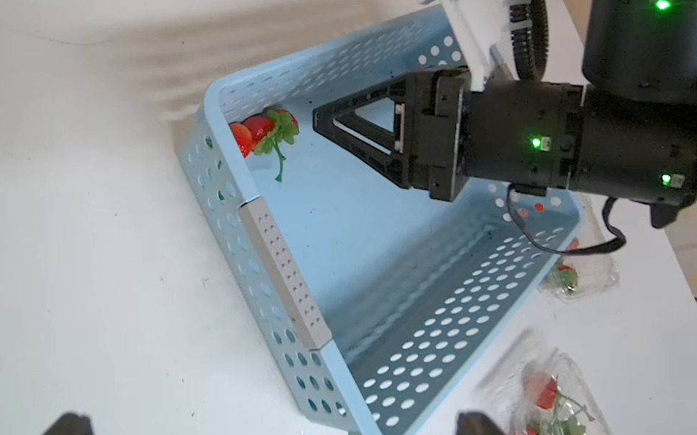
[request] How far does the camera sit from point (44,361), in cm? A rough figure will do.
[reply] Roughly 24 cm.
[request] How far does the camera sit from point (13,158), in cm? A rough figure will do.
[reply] Roughly 25 cm.
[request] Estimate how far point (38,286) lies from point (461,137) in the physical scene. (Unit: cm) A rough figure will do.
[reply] Roughly 25 cm.
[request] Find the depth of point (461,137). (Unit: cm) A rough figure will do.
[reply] Roughly 29 cm.
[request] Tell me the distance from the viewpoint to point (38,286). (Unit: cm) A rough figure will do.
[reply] Roughly 25 cm.
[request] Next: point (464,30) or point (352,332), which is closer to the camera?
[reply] Point (464,30).
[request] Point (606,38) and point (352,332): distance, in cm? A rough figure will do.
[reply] Roughly 24 cm.
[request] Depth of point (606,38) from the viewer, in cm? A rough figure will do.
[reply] Roughly 24 cm.
